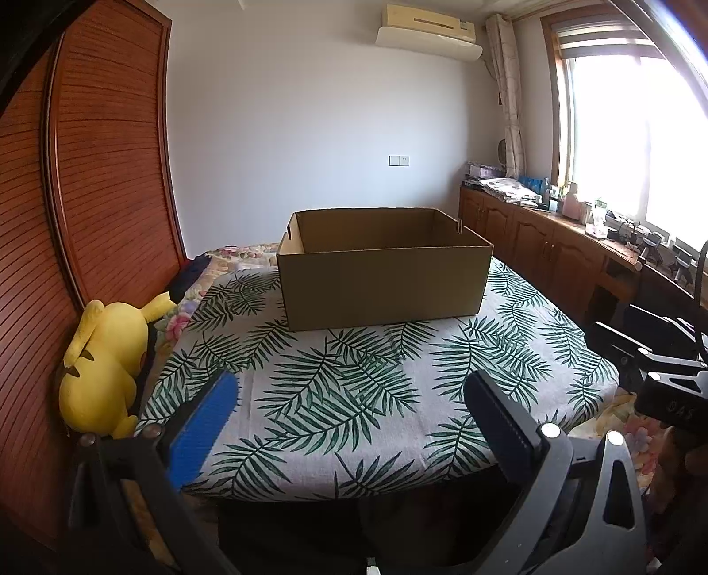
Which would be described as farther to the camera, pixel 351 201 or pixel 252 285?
pixel 351 201

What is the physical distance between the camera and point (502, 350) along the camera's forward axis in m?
0.34

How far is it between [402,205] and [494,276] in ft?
6.03

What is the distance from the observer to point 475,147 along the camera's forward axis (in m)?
2.01

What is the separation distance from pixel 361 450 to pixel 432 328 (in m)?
0.22

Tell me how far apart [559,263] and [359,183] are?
159.7cm

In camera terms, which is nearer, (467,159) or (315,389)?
(315,389)

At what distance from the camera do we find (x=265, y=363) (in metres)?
0.33

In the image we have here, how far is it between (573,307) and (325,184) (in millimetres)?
1946

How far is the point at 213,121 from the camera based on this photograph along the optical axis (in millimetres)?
1621

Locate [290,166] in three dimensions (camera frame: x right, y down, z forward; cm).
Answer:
(-48.6, -99.8, 193.1)

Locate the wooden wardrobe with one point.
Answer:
[89,200]

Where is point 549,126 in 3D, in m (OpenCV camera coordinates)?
(1.458, -1.234, 1.316)

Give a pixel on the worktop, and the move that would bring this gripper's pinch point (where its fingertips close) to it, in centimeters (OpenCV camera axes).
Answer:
[337,398], offset (-1.6, 8.1, 15.5)

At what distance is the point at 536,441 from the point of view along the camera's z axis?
57mm

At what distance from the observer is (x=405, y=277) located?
361 mm

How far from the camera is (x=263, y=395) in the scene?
0.939ft

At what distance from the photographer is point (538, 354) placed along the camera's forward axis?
323mm

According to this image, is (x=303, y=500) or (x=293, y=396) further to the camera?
(x=293, y=396)
